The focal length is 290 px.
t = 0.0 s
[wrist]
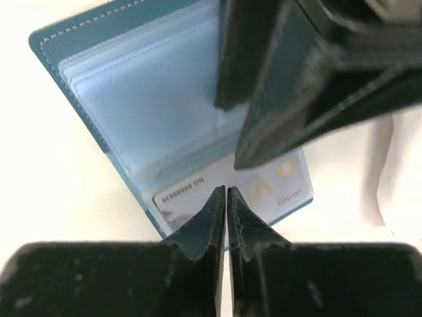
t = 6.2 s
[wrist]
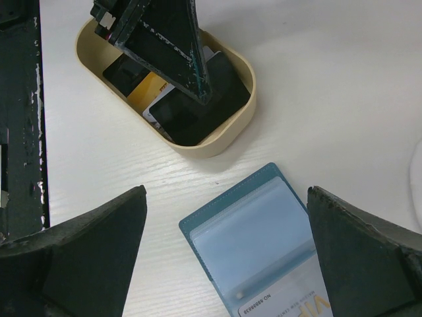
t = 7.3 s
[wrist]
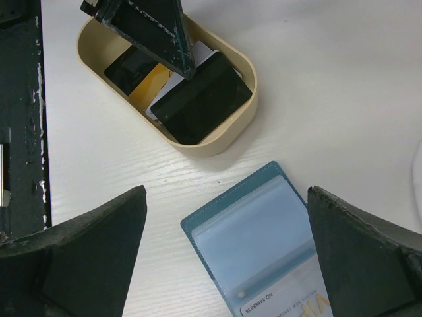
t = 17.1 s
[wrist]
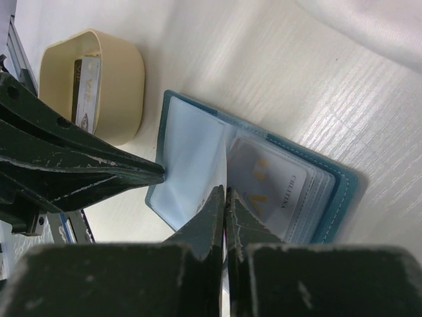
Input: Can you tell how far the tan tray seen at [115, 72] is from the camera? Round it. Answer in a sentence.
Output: From the viewpoint of this photo, the tan tray seen at [115, 72] is 0.24 m away.
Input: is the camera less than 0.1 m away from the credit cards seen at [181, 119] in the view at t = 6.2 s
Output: No.
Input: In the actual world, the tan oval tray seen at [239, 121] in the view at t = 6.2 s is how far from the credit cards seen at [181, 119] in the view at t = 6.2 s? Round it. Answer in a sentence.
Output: The tan oval tray seen at [239, 121] in the view at t = 6.2 s and the credit cards seen at [181, 119] in the view at t = 6.2 s are 0.06 m apart.
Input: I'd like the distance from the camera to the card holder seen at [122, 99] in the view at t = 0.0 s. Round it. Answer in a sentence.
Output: The z-distance from the camera to the card holder seen at [122, 99] in the view at t = 0.0 s is 0.13 m.
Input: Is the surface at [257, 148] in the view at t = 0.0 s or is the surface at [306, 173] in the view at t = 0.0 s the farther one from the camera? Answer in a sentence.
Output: Between the surface at [306, 173] in the view at t = 0.0 s and the surface at [257, 148] in the view at t = 0.0 s, the one that lies farther from the camera is the surface at [306, 173] in the view at t = 0.0 s.
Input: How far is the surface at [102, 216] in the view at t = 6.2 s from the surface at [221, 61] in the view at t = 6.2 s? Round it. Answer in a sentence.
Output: Measured in 3D, the distance from the surface at [102, 216] in the view at t = 6.2 s to the surface at [221, 61] in the view at t = 6.2 s is 0.21 m.
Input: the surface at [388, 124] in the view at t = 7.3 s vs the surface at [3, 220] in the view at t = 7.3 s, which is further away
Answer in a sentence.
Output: Of the surface at [388, 124] in the view at t = 7.3 s and the surface at [3, 220] in the view at t = 7.3 s, the one sitting further away is the surface at [3, 220] in the view at t = 7.3 s.
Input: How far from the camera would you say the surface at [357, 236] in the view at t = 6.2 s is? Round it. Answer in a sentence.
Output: The surface at [357, 236] in the view at t = 6.2 s has a depth from the camera of 0.09 m.
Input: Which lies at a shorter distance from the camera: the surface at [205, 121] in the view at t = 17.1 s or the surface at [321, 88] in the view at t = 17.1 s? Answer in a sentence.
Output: Between the surface at [205, 121] in the view at t = 17.1 s and the surface at [321, 88] in the view at t = 17.1 s, the one more in the foreground is the surface at [321, 88] in the view at t = 17.1 s.
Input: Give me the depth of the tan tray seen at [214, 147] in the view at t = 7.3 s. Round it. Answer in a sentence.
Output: The tan tray seen at [214, 147] in the view at t = 7.3 s has a depth from the camera of 0.26 m.
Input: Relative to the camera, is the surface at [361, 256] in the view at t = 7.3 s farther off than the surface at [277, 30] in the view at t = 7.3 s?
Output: No.
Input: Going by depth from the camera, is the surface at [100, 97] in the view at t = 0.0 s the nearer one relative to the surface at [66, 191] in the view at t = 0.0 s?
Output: Yes.
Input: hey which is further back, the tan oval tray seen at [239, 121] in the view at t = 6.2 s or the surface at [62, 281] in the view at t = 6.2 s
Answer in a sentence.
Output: Looking at the tan oval tray seen at [239, 121] in the view at t = 6.2 s and the surface at [62, 281] in the view at t = 6.2 s, the one further back is the tan oval tray seen at [239, 121] in the view at t = 6.2 s.
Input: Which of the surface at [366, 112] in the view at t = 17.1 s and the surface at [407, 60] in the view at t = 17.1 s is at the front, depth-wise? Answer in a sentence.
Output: Of the surface at [366, 112] in the view at t = 17.1 s and the surface at [407, 60] in the view at t = 17.1 s, nearest the camera position is the surface at [407, 60] in the view at t = 17.1 s.
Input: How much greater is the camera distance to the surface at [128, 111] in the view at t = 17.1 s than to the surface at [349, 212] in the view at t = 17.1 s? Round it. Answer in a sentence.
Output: The surface at [128, 111] in the view at t = 17.1 s is farther from the camera than the surface at [349, 212] in the view at t = 17.1 s by 0.12 m.
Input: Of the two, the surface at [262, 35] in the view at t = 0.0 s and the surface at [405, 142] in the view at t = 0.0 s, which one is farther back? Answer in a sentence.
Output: Between the surface at [262, 35] in the view at t = 0.0 s and the surface at [405, 142] in the view at t = 0.0 s, the more distant from the lens is the surface at [405, 142] in the view at t = 0.0 s.
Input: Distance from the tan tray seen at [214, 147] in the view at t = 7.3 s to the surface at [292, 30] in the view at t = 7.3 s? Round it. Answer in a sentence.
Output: distance from the surface at [292, 30] in the view at t = 7.3 s to the tan tray seen at [214, 147] in the view at t = 7.3 s is roughly 0.15 m
